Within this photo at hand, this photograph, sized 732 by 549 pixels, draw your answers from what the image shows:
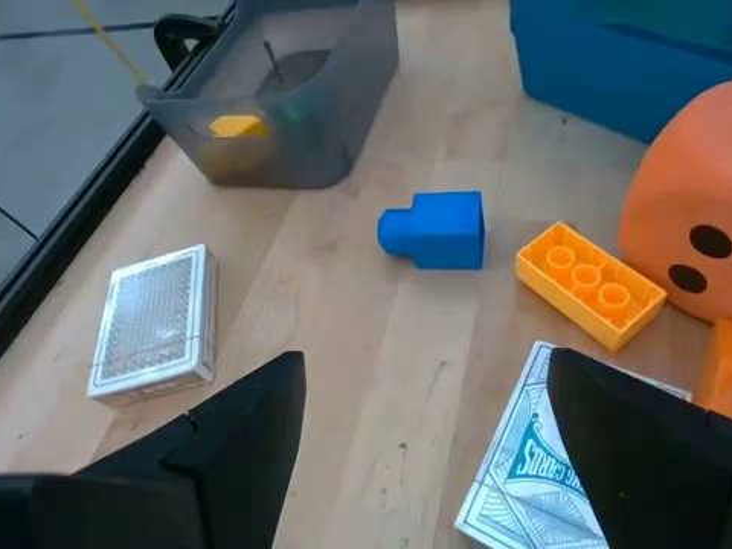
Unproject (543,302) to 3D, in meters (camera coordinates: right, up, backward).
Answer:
(0.094, -0.015, -0.257)

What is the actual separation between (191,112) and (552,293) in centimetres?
24.5

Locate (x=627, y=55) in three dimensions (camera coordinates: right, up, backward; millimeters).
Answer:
(147, 123, -273)

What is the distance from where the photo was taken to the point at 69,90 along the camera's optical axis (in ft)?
8.445

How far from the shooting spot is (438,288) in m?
0.279

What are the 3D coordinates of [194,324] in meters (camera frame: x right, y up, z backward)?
(-0.097, -0.028, -0.281)

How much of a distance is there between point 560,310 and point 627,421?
0.180 meters

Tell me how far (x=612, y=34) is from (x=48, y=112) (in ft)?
9.469

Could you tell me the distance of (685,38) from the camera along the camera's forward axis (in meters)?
0.349

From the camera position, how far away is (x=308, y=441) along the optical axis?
9.59 inches

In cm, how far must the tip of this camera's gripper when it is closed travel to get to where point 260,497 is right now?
4.5

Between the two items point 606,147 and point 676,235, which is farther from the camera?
point 606,147

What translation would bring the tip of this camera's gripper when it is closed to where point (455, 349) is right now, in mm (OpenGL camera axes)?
(34, -19, -145)

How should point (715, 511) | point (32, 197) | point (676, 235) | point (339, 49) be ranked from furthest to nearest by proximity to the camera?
point (32, 197) > point (339, 49) > point (676, 235) > point (715, 511)

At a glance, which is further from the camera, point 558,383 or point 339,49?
point 339,49

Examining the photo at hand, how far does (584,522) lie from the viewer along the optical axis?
0.178 m

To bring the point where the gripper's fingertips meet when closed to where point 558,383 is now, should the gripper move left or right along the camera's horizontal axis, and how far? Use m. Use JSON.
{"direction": "right", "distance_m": 0.027}

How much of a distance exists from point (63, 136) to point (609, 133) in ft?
8.467

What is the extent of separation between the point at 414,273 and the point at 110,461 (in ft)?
0.777

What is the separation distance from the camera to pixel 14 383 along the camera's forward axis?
31.3 cm

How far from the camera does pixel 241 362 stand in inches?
11.08

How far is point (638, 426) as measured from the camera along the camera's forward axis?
2.87 inches

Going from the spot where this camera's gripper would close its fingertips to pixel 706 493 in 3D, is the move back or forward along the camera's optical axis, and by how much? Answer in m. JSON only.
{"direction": "back", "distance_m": 0.049}

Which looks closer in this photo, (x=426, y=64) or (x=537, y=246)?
(x=537, y=246)

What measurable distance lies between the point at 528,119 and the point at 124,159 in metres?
0.320

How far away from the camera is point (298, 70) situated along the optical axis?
0.458m

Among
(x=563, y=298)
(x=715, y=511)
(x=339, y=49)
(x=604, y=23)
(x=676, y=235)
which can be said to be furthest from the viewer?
(x=604, y=23)
